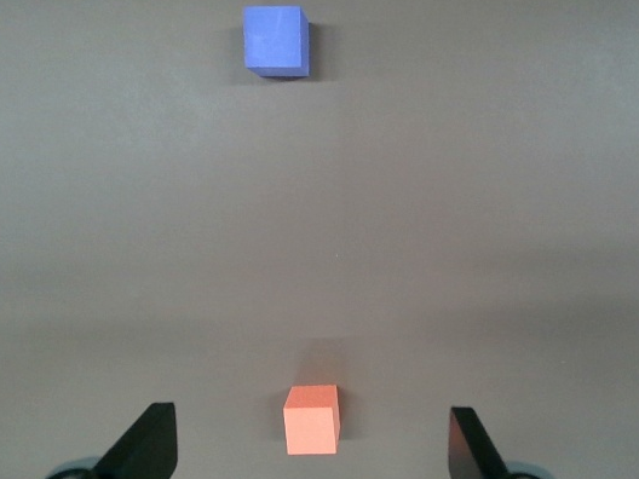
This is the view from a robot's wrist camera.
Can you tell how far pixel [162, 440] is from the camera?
around 14.3 cm

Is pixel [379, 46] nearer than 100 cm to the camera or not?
yes

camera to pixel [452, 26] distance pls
around 52.1 cm

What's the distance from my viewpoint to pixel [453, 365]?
around 59.7 cm

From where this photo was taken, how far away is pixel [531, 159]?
around 53.7 cm

